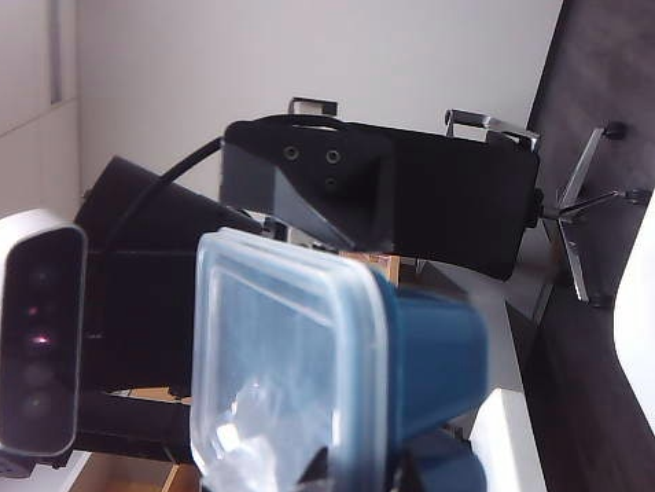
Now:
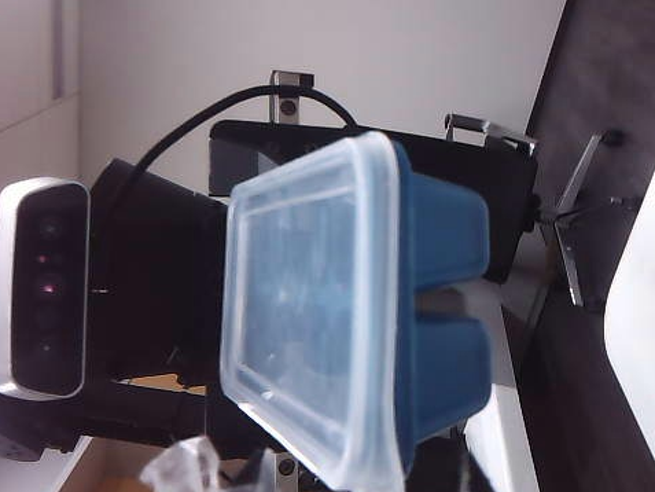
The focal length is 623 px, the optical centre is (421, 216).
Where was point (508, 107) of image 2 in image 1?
[509, 100]
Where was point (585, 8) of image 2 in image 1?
[585, 0]
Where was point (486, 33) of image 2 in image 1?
[486, 27]
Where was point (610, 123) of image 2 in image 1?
[612, 115]
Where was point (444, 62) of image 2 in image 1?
[443, 57]
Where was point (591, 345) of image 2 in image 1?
[598, 342]
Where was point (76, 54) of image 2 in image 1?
[73, 57]
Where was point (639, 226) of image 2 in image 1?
[646, 227]
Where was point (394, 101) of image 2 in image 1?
[394, 97]
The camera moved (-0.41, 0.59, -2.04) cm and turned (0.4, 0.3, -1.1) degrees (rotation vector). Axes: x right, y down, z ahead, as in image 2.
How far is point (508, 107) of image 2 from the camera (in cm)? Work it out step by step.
Same point in image 1: (509, 100)
Lens distortion: small
Without the rotation = (509, 100) rotated by (-0.4, -0.3, 1.1) degrees = (508, 106)
Disparity in y = 106 - 107 = -1 px, too small to triangulate
Depth: about 352.7 cm
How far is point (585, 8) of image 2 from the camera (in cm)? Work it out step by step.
Same point in image 1: (585, 0)
Lens distortion: small
Without the rotation = (585, 0) rotated by (-0.4, -0.3, 1.1) degrees = (585, 8)
Disparity in x = 585 - 585 = 0 px, too small to triangulate
Depth: about 317.7 cm
